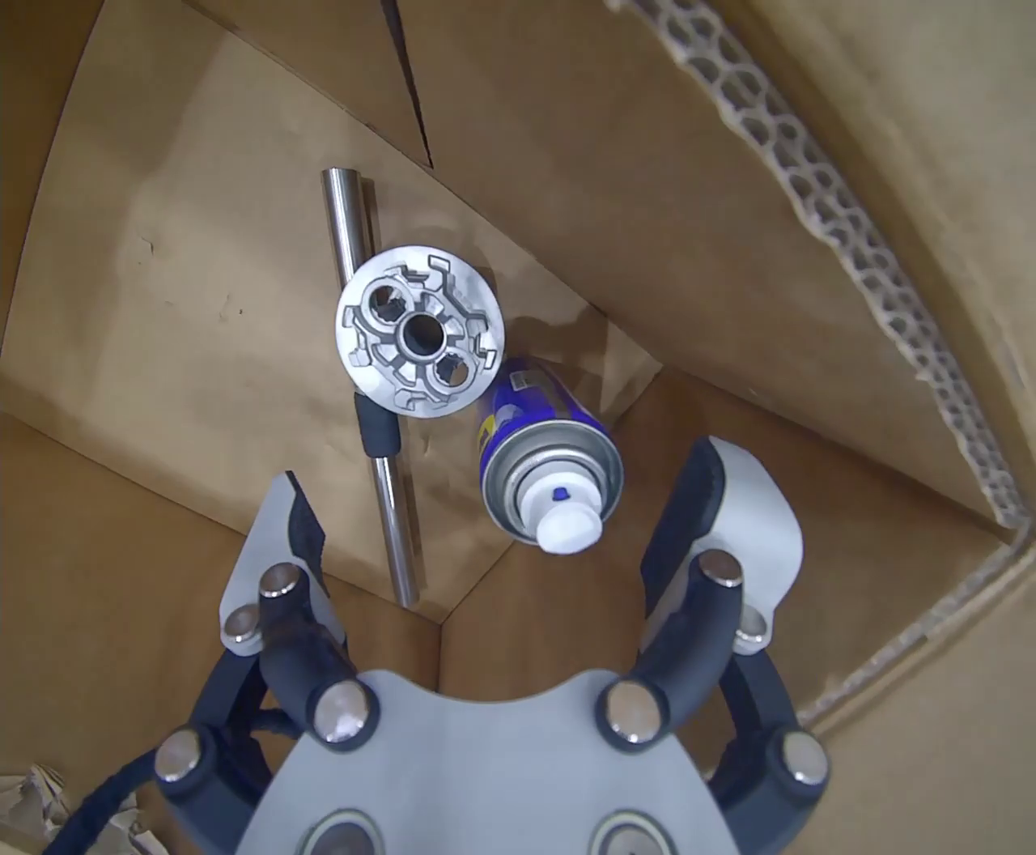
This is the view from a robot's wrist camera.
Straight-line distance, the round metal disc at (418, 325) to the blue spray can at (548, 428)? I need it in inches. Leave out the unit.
2.8
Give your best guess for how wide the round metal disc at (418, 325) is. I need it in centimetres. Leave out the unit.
6.2
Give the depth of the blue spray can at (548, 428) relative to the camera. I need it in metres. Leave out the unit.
0.118
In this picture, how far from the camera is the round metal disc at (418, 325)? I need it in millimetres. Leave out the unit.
151
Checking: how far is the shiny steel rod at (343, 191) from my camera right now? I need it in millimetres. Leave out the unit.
158
